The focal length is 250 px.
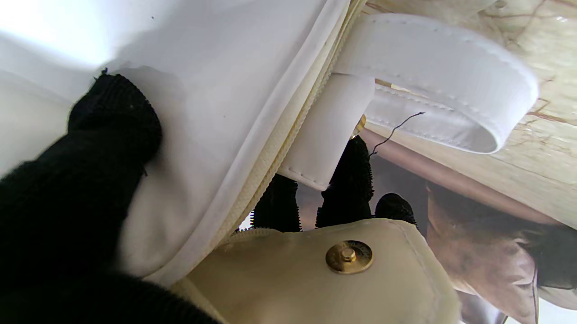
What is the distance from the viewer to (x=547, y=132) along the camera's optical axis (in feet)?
0.49

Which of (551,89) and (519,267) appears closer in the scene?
(551,89)

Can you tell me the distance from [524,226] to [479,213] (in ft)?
0.23

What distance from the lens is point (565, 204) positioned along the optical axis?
0.28 metres

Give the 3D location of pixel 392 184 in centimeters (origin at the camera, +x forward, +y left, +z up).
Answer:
(42.5, -19.1, -2.4)

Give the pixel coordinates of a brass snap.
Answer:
(349, 256)

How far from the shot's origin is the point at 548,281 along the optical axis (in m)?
0.38

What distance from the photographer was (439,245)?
1.338 feet

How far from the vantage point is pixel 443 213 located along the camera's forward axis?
0.41 m

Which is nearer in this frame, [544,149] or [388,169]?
[544,149]

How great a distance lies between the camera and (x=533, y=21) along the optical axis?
0.08 m

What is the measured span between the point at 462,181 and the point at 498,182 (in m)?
0.07

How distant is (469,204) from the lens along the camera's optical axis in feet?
1.34

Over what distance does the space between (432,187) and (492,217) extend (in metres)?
0.10

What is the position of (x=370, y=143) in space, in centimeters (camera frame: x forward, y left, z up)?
(43.6, -15.7, 4.8)

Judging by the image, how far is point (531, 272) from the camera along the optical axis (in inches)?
15.24

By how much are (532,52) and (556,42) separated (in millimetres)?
11

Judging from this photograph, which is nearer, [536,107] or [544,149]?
[536,107]

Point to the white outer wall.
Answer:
[253,90]
